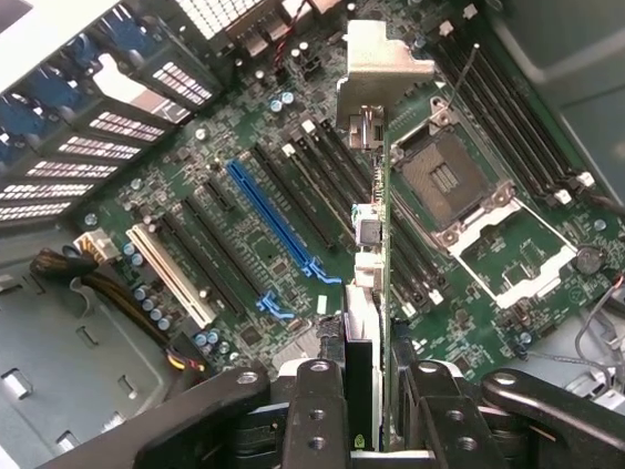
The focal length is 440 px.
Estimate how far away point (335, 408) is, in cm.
8.9
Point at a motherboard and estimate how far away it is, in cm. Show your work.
Pixel: (242, 211)
Edges: (197, 346), (526, 85)
Apparent size = √((526 − 197)² + (346 − 85)²) = 420 px
True size ≈ 30.5 cm
Depth = focal length × true size ÷ apparent size = 440 × 30.5 ÷ 420 = 32.0 cm
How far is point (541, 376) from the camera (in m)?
0.35
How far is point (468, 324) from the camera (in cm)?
32.6
